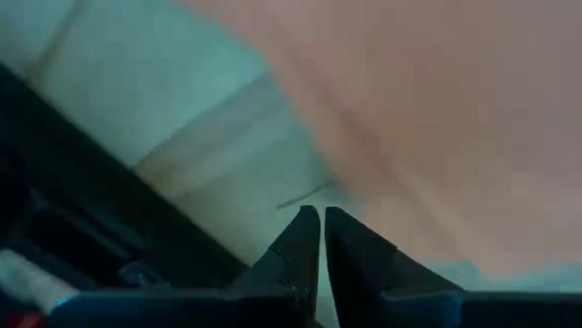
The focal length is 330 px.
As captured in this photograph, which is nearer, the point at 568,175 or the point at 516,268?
the point at 568,175

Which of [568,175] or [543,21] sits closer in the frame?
[543,21]

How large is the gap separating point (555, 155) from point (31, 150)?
0.16 m

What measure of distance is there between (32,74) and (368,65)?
0.11 meters

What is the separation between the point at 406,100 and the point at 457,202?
45 millimetres

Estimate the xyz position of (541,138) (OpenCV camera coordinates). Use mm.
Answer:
(70, -7, 92)

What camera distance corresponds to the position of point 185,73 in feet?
0.32

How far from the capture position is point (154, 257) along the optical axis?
0.13 meters

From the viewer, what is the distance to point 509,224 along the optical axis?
0.12m

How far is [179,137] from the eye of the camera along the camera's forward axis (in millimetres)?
114

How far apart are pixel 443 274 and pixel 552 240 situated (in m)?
0.04

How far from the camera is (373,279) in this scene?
6.1 cm

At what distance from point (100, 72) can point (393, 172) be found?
100mm

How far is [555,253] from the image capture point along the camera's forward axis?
0.391ft

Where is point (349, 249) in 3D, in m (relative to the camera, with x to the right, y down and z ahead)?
(0.013, 0.019, 0.074)

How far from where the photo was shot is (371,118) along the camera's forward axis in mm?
97

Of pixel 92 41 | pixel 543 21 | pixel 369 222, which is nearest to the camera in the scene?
pixel 543 21

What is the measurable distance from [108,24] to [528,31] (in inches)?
4.29

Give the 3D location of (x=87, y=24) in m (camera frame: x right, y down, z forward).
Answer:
(-0.059, -0.040, 0.093)

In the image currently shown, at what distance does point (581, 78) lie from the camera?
81 millimetres

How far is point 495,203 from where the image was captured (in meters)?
0.11

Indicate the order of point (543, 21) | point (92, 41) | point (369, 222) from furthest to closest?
point (369, 222)
point (92, 41)
point (543, 21)
